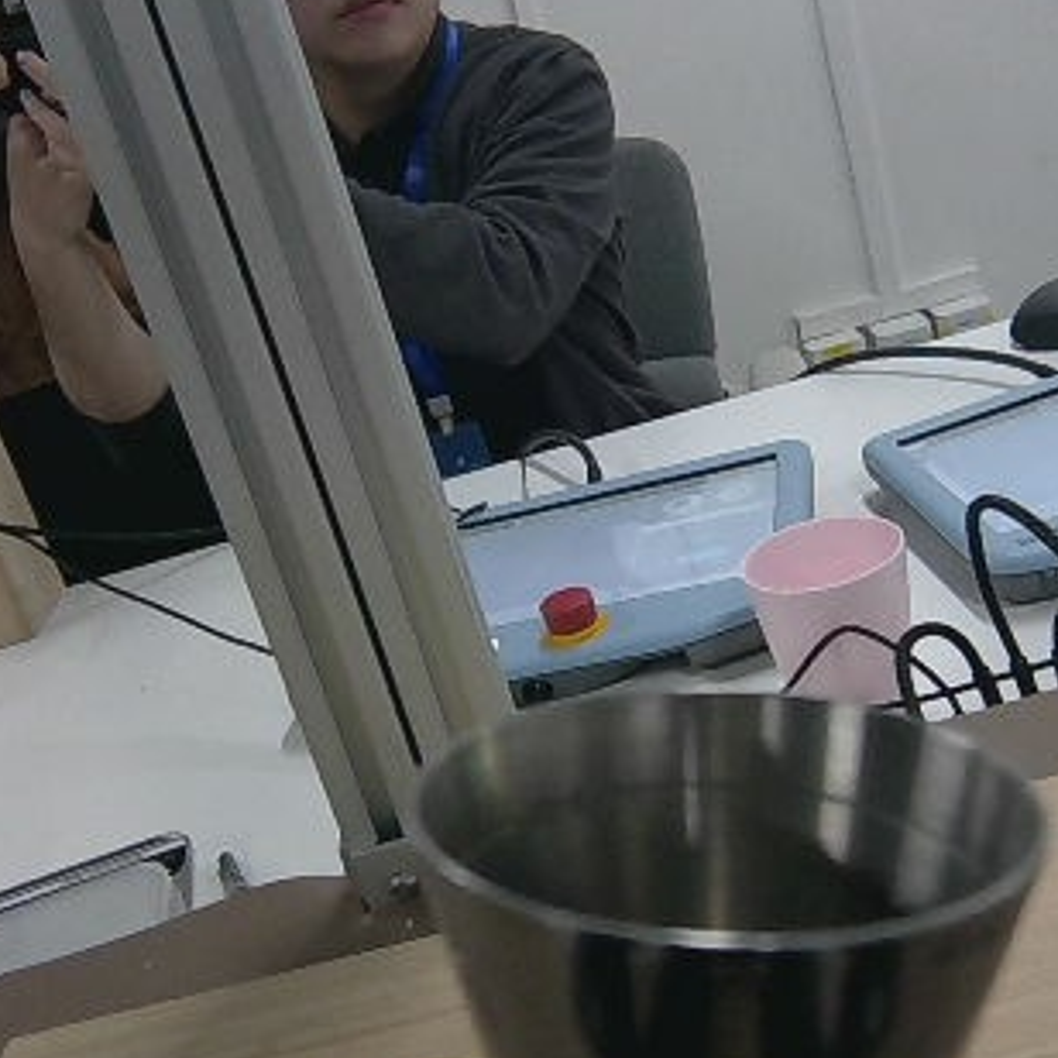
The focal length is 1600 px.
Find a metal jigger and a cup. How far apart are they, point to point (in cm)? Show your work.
Metal jigger: pixel (674, 894), depth ≈ 13.5 cm
Cup: pixel (822, 571), depth ≈ 74.5 cm
Gap across the image ≈ 10.4 cm
Depth gap = 74.5 - 13.5 = 61.0 cm
Total distance = sqrt(gap across the image^2 + depth gap^2) = sqrt(10.4^2 + 61.0^2) = 61.9 cm
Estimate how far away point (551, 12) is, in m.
2.279
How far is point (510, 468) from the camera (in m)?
1.199
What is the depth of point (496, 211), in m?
1.191
